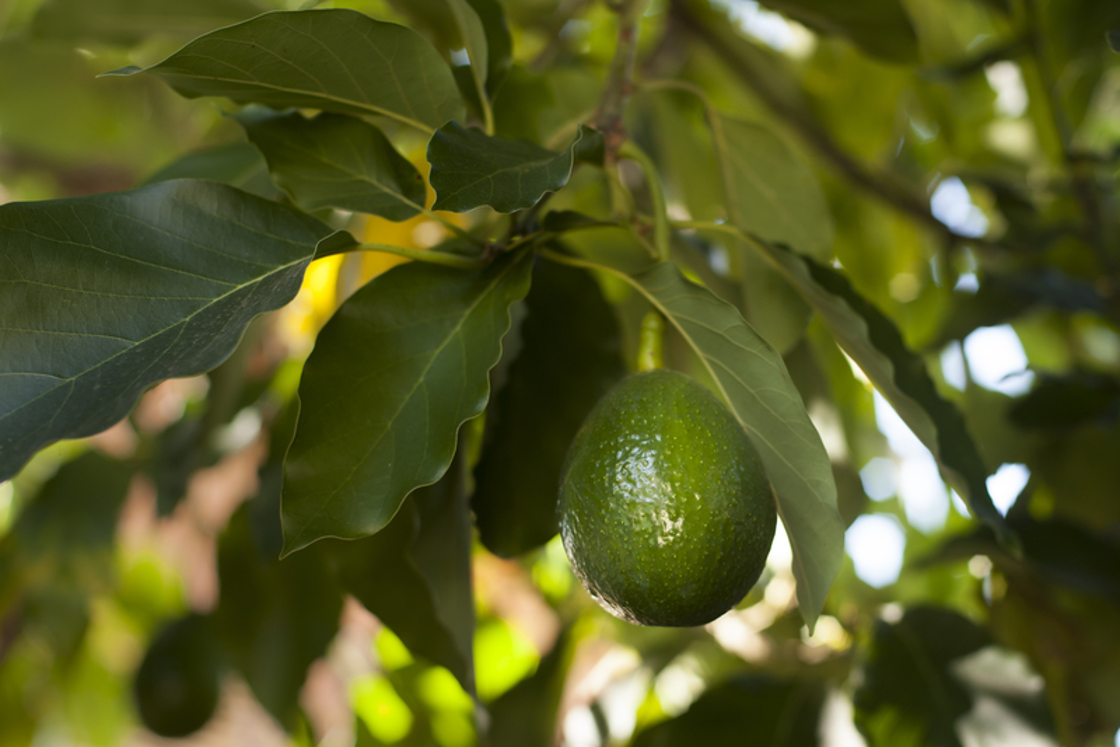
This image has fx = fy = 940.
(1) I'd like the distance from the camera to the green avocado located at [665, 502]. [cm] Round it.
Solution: 33 cm
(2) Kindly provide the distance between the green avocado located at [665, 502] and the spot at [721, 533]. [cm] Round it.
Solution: 2 cm
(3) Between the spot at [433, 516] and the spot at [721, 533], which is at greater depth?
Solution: the spot at [433, 516]
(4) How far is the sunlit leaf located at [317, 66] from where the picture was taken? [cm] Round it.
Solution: 36 cm
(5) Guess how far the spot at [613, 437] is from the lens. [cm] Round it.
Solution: 35 cm
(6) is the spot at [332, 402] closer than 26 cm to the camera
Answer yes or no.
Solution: no
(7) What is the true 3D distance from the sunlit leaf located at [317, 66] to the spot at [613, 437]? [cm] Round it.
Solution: 18 cm
